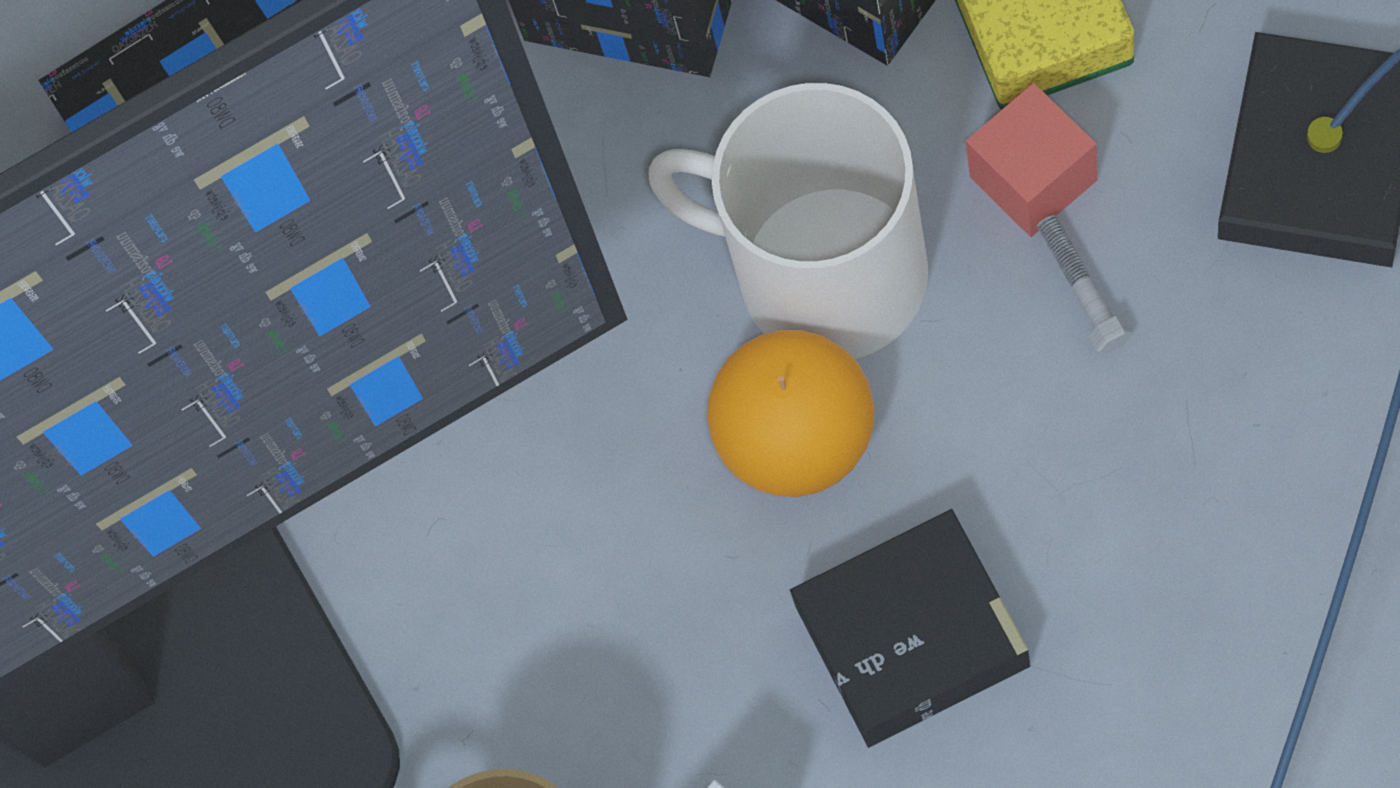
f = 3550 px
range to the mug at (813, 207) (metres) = 1.59
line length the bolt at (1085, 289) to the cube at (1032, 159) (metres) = 0.06
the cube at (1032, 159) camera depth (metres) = 1.54
